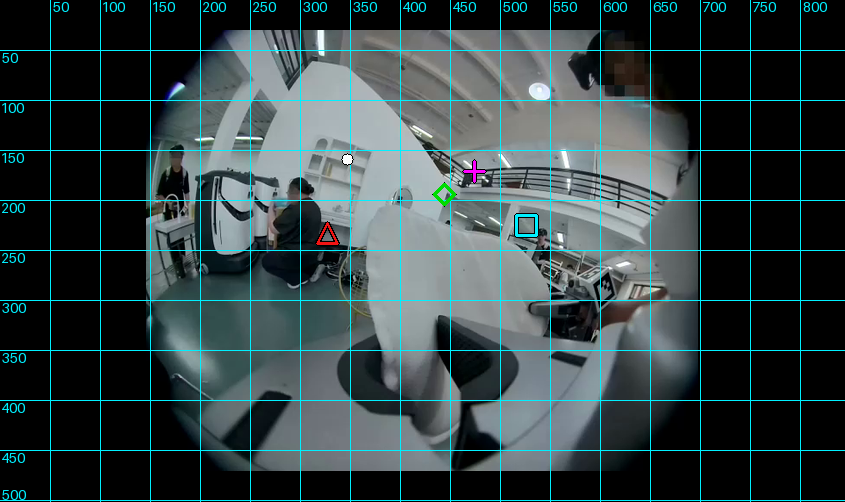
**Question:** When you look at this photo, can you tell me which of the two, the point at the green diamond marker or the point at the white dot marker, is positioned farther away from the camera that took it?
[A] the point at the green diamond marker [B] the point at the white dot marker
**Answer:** A

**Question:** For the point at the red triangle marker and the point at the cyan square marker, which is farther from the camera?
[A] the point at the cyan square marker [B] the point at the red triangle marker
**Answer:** A

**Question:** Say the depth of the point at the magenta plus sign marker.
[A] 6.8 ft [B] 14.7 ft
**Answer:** B

